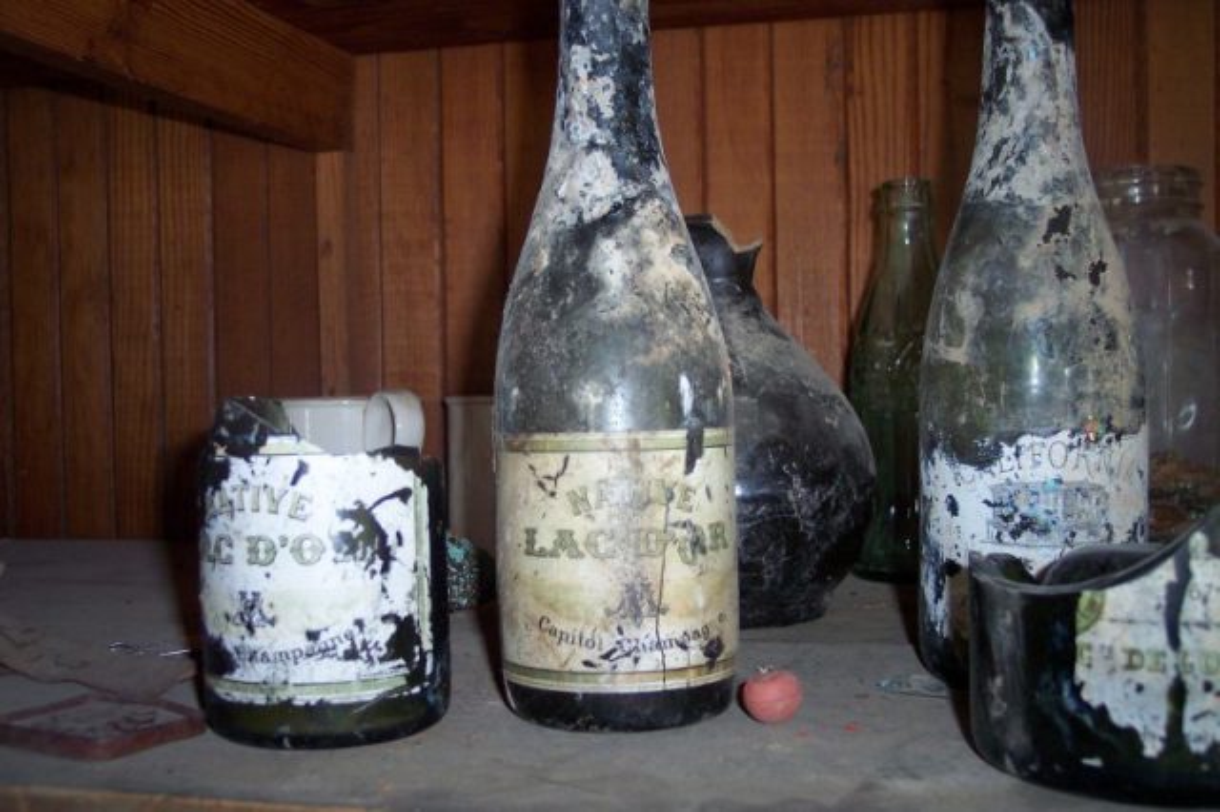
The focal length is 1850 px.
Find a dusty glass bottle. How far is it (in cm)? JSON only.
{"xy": [894, 376], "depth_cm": 98.2}
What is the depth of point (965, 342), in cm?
72.6
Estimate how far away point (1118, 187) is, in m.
0.933
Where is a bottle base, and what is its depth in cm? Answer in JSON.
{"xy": [321, 721], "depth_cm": 64.8}
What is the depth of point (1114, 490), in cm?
69.1
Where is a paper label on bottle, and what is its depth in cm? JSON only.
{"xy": [618, 561], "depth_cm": 65.9}
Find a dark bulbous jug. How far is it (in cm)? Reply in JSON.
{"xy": [786, 448], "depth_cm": 80.7}
